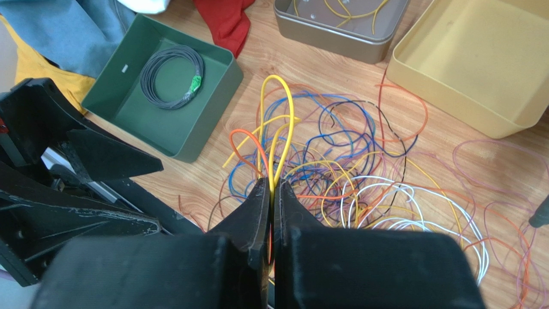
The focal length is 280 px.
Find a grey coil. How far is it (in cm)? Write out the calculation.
Position in the image: (178, 52)
Edges: (152, 103), (193, 49)
Span in pixels = √((193 - 152)² + (103 - 49)²) = 68 px
True span ≈ 11.8 cm
Depth = focal length · true span / span in pixels = 280 · 11.8 / 68 = 48.6 cm
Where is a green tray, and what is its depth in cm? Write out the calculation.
Position in the image: (176, 130)
Edges: (113, 54), (220, 116)
Span in pixels = √((220 - 113)² + (116 - 54)²) = 124 px
True span ≈ 20.9 cm
Depth = focal length · true span / span in pixels = 280 · 20.9 / 124 = 47.2 cm
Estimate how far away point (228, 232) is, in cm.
7.9
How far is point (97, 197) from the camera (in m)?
0.45
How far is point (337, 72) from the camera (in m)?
0.44
